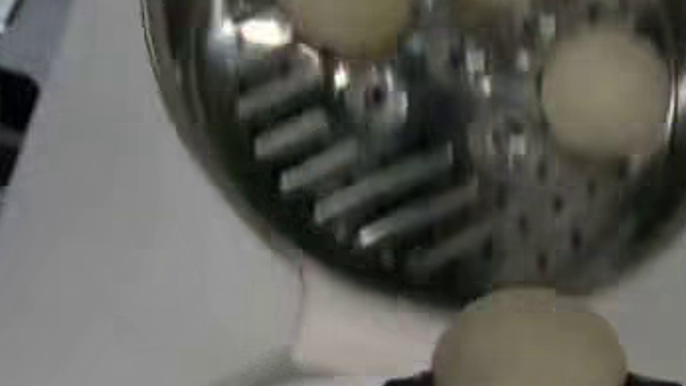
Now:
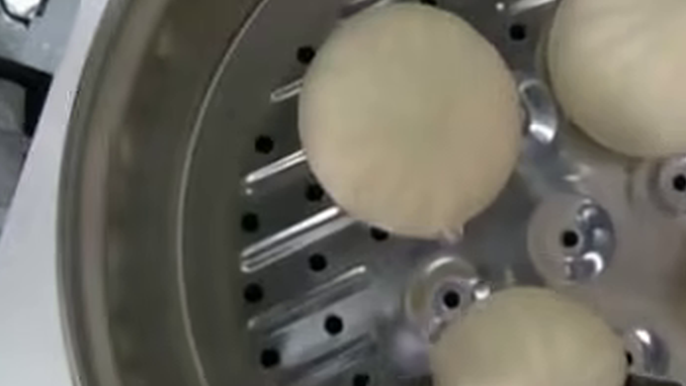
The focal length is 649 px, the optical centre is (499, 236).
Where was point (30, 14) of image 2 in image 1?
out of view
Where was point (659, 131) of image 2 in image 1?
out of view
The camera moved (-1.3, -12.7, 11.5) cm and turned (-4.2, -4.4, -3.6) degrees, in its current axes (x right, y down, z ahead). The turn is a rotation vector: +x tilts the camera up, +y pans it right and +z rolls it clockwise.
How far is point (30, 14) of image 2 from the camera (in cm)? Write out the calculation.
In image 1: out of view, so can't triangulate
Depth ≈ 83.4 cm
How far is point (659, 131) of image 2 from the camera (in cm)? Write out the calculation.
In image 1: out of view, so can't triangulate
Depth ≈ 22.7 cm
